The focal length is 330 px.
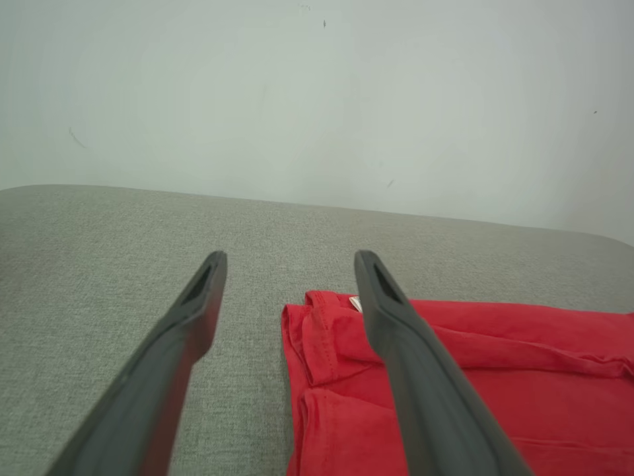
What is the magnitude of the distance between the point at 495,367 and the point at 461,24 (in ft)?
1.69

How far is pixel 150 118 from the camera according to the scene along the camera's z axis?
477mm

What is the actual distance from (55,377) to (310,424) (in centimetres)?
13.8

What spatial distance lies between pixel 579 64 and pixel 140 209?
29.24 inches

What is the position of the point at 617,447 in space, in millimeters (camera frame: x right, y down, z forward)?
(171, 119, 190)

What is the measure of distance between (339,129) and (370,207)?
0.17 metres

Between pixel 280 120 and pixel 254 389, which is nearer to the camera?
pixel 254 389

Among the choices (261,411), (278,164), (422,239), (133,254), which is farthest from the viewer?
(278,164)

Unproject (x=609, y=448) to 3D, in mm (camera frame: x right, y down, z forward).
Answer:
(163, 118, 186)

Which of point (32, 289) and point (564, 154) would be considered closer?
point (32, 289)

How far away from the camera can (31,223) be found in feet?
0.89

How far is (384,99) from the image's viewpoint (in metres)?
0.54

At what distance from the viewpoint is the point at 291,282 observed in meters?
0.26

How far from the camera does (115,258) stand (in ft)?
0.80

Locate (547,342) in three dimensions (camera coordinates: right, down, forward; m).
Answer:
(0.165, 0.075, 0.243)

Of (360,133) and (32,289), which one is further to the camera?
(360,133)

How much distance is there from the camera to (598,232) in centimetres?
75.8

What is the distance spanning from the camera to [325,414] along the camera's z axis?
151 mm

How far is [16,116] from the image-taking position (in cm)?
43.6

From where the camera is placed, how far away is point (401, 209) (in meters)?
0.64

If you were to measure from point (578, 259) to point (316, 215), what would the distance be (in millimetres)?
339

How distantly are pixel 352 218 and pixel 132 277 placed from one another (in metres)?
0.26

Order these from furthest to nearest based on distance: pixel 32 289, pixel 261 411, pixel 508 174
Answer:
1. pixel 508 174
2. pixel 32 289
3. pixel 261 411
